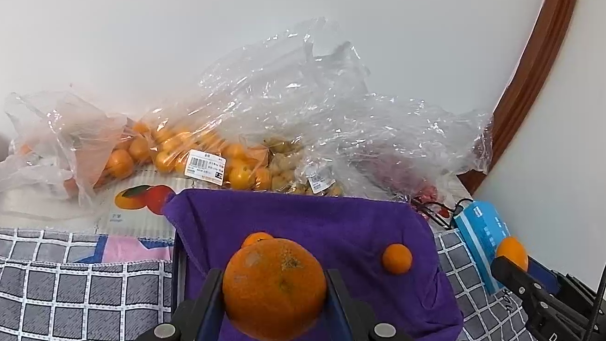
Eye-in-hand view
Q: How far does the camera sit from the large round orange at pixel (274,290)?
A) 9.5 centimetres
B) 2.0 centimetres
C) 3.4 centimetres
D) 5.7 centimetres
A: A
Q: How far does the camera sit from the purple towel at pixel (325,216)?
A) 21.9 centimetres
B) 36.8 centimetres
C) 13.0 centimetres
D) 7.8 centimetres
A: B
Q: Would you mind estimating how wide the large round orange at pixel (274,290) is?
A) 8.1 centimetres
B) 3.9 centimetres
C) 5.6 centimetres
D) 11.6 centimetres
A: B
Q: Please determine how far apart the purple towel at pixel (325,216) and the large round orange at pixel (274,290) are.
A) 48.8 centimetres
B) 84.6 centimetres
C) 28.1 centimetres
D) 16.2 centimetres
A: C
